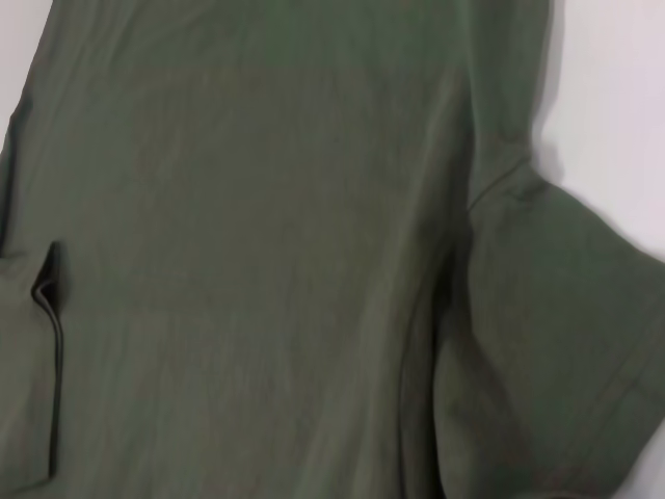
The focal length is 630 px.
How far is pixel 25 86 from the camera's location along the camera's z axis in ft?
2.04

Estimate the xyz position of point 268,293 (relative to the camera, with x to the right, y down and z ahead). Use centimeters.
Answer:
(-3.6, 2.2, 32.1)

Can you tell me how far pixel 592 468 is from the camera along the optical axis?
20.4 cm

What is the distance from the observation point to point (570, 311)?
0.739 ft

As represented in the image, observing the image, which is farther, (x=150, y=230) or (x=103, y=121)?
(x=103, y=121)

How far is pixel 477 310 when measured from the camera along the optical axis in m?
0.25

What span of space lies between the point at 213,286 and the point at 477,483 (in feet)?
0.60

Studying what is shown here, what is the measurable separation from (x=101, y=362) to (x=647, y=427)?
1.021 ft

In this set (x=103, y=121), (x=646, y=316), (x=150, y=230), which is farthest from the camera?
(x=103, y=121)

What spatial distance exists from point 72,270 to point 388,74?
270 millimetres

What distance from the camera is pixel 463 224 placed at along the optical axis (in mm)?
264

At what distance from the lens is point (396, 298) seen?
0.27 m

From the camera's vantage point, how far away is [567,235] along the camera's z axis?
0.23m

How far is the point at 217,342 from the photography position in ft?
1.09

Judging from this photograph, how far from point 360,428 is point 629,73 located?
17.6 cm

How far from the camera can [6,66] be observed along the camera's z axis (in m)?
0.68

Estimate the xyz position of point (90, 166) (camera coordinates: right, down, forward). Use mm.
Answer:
(-189, -64, 484)

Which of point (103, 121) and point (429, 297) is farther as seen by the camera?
point (103, 121)

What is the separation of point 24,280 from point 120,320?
0.13m

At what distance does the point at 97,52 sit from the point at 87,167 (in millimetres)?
125

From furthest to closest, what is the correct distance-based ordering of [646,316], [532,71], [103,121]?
[103,121] → [532,71] → [646,316]

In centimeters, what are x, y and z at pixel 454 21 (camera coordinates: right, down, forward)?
(5.5, -10.9, 30.1)

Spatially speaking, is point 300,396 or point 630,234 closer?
point 630,234
